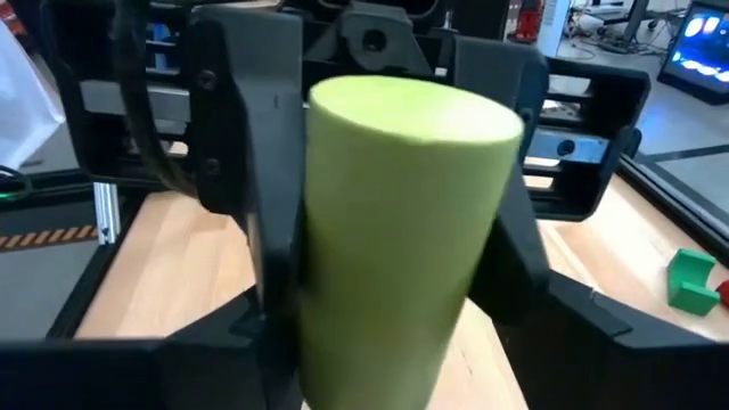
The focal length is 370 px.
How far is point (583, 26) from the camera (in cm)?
349.5
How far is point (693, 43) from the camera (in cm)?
265.1
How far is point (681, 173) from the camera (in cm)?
199.6
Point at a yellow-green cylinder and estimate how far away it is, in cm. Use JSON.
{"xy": [414, 140], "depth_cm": 5.0}
